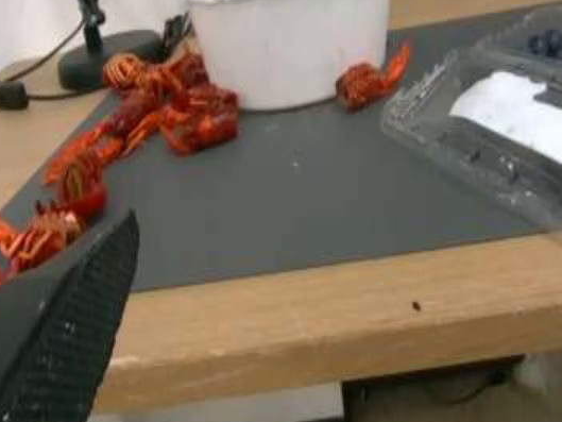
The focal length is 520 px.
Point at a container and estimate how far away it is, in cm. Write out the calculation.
Location: (287, 17)
Edges: (200, 45), (387, 7)
Size in the image = sqrt((387 - 200)^2 + (45 - 7)^2) = 191 px
True size ≈ 18.0 cm
Distance = focal length * true size / size in the image = 520 * 18.0 / 191 = 49.0 cm
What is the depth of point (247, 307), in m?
0.280
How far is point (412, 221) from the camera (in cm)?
31.5
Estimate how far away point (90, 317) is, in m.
0.095
